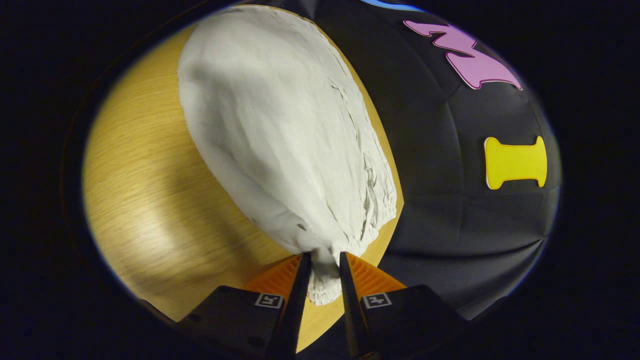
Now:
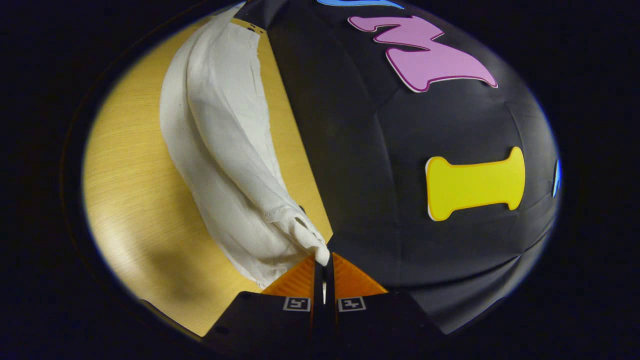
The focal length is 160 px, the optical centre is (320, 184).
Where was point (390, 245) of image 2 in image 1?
[454, 214]
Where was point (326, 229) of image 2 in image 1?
[404, 197]
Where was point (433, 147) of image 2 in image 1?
[487, 130]
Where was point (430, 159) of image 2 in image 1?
[487, 138]
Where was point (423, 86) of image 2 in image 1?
[477, 85]
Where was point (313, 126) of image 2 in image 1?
[395, 106]
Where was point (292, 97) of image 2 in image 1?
[373, 80]
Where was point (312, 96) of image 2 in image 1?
[392, 81]
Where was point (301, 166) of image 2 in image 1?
[388, 139]
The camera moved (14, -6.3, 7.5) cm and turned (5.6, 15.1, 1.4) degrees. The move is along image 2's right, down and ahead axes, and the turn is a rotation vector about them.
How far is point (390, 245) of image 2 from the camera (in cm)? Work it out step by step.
In image 1: (454, 214)
Lens distortion: too large to triangulate
Depth ~ 44.6 cm
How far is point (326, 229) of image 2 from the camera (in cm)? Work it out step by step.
In image 1: (404, 197)
Lens distortion: too large to triangulate
Depth ~ 50.1 cm
